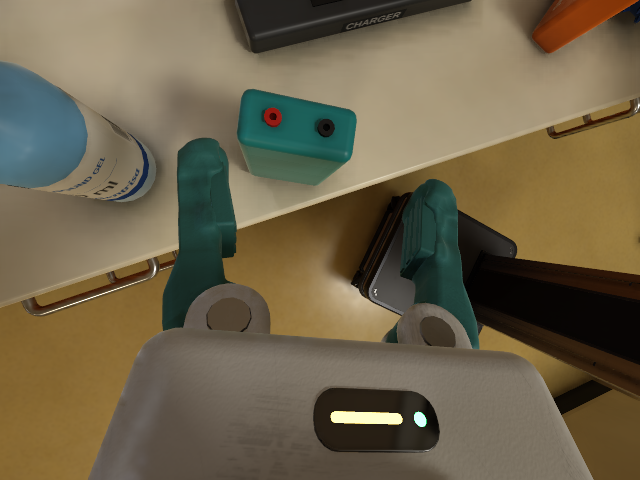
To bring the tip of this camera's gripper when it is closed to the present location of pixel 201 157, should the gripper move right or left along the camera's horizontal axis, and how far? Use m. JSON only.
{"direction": "left", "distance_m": 0.040}

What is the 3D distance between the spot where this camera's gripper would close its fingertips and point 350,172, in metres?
0.16

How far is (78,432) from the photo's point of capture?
105.5 centimetres

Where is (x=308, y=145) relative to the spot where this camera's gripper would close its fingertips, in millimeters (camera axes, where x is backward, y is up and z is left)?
(-38, 27, 7)

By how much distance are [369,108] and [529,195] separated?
1.37m

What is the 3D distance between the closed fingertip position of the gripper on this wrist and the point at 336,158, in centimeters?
4.8

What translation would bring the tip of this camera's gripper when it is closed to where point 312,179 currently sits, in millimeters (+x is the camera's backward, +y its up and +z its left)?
(-113, 24, 7)

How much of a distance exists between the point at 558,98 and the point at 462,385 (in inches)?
15.04

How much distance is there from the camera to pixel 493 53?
294 mm

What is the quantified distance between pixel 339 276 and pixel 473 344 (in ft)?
3.67

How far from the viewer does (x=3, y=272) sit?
0.763 ft

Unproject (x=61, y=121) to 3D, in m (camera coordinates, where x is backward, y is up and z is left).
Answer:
(-0.133, 0.053, 0.116)

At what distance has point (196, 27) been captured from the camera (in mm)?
247

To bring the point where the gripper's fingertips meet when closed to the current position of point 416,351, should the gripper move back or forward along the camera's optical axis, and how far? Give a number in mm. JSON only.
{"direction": "back", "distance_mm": 67}

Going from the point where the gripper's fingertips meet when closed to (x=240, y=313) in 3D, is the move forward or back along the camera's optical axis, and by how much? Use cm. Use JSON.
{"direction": "back", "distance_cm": 5.5}

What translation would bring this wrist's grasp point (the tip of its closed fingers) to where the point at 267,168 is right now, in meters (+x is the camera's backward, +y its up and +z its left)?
(-0.092, 0.028, 0.039)

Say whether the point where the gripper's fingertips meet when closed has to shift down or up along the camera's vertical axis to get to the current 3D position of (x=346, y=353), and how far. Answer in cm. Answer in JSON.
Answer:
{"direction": "down", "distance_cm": 4.3}

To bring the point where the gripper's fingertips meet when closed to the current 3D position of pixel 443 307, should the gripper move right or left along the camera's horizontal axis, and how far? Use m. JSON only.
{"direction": "right", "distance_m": 0.033}

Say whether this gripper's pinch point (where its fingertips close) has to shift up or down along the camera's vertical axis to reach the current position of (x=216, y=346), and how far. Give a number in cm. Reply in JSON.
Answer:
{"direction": "down", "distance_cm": 4.0}

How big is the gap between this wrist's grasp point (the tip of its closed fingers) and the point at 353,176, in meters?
0.16
